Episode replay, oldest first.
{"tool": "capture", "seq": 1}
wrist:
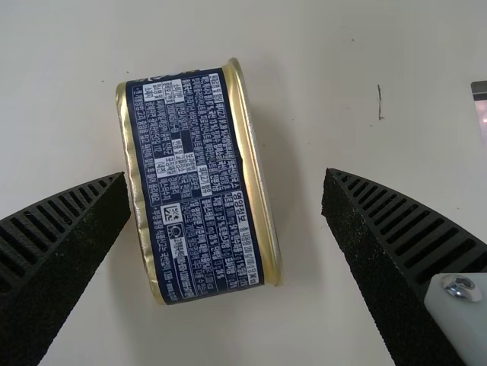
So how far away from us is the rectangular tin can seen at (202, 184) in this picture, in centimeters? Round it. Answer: 11 centimetres
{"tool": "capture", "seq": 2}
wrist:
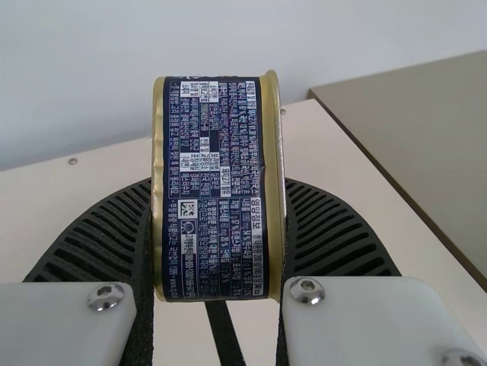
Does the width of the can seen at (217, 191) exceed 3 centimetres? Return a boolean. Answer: True
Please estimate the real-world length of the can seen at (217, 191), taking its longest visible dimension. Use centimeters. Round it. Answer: 8 centimetres
